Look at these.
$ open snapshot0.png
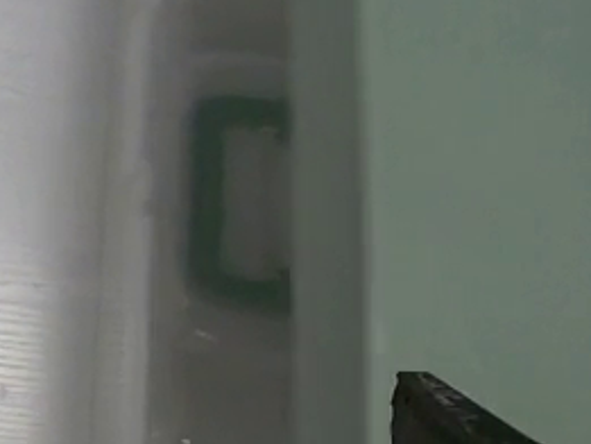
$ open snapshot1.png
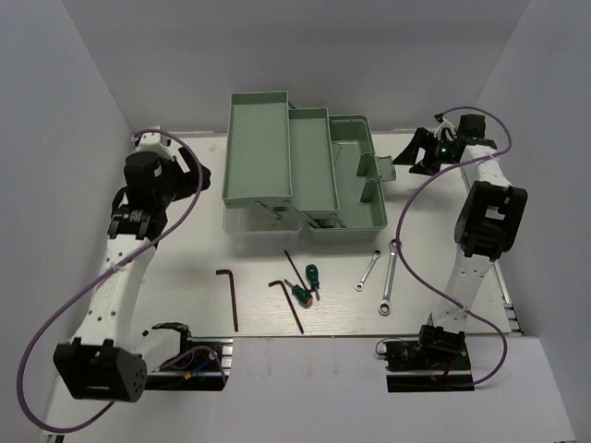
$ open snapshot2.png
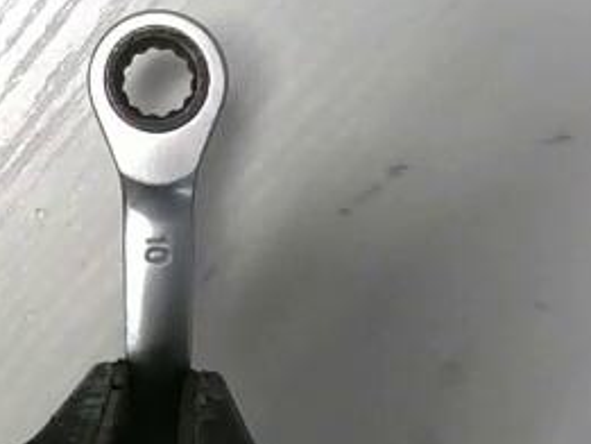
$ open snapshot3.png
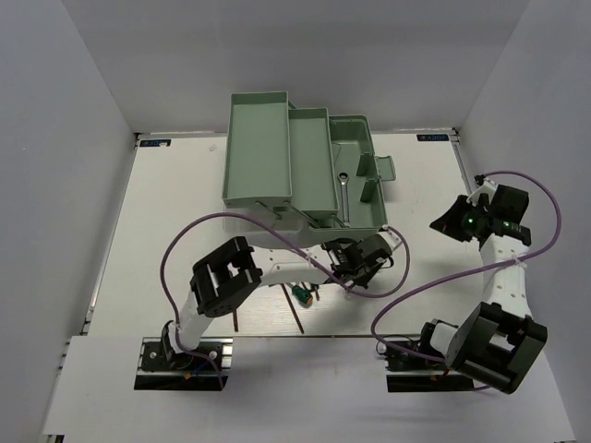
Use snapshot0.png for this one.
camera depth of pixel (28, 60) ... 43.8 cm
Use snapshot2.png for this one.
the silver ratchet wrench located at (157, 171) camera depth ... 14.9 cm
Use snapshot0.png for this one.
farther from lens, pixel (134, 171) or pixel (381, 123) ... pixel (134, 171)
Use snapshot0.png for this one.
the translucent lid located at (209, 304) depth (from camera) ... 44.3 cm
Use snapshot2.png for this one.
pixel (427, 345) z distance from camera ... 17.9 cm
